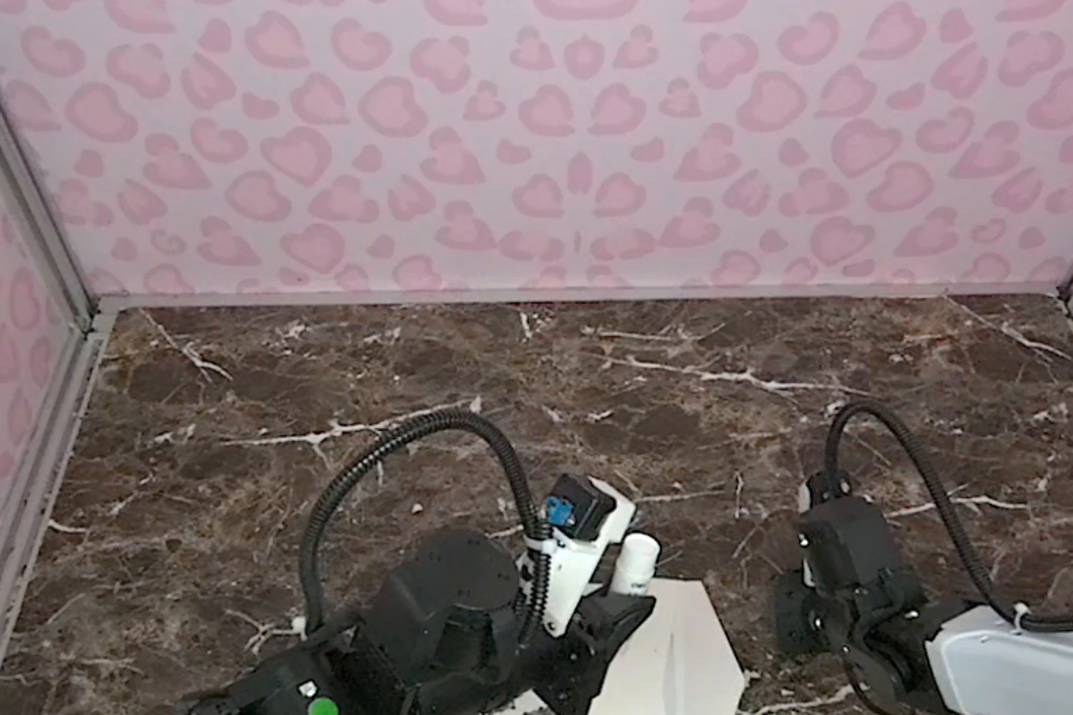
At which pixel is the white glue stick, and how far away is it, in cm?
(640, 558), 69.0 cm
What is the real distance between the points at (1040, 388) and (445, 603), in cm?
86.8
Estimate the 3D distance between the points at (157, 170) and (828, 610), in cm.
82.2
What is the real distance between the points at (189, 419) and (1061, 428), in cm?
92.8
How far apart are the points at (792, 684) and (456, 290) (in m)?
0.60
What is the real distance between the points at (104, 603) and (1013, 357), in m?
0.99
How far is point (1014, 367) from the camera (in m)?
1.16
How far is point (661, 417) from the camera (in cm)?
112.5
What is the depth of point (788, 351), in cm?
118.1
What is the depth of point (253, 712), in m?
0.53
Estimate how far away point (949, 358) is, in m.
1.17
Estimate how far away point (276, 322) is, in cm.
121.7
